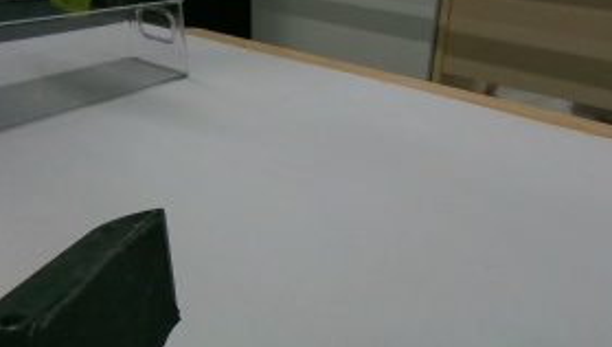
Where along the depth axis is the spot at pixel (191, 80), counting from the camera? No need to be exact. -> Approximately 49 centimetres.
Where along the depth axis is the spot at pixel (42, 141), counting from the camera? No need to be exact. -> Approximately 37 centimetres.
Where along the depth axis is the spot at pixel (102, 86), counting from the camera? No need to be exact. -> Approximately 43 centimetres.
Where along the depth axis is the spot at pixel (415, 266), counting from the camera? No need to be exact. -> Approximately 23 centimetres.
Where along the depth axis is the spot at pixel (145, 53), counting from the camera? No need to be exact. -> Approximately 46 centimetres.
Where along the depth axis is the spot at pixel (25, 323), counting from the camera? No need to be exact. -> Approximately 6 centimetres.
